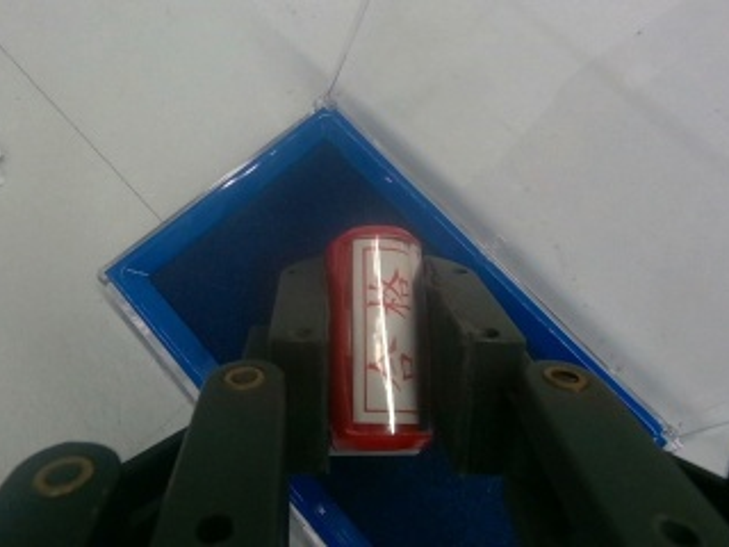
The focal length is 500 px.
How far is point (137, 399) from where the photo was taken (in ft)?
0.45

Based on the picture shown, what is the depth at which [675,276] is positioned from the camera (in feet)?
0.54

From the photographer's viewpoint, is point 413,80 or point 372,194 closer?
point 372,194

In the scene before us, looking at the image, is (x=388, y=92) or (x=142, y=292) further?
(x=388, y=92)

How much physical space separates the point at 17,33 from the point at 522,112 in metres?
0.18

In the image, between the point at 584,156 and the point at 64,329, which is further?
the point at 584,156

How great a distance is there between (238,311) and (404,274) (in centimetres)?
5.7

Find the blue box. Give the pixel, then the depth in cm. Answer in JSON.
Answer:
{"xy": [190, 258], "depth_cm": 13.3}

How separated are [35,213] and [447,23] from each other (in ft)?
0.52

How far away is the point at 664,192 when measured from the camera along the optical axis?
174mm

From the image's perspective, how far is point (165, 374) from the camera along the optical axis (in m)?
0.14

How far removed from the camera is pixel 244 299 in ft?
0.43

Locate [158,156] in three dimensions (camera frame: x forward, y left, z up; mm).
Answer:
(158, 68, 39)

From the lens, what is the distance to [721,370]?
15.9cm

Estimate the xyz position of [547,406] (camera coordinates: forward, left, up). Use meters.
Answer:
(0.065, -0.023, -0.017)

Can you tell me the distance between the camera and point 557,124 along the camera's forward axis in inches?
6.98

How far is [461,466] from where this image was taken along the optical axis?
0.254 ft

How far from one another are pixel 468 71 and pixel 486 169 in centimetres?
3.9

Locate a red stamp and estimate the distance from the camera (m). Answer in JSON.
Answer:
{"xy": [372, 331], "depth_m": 0.088}

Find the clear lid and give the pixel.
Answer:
[577, 137]
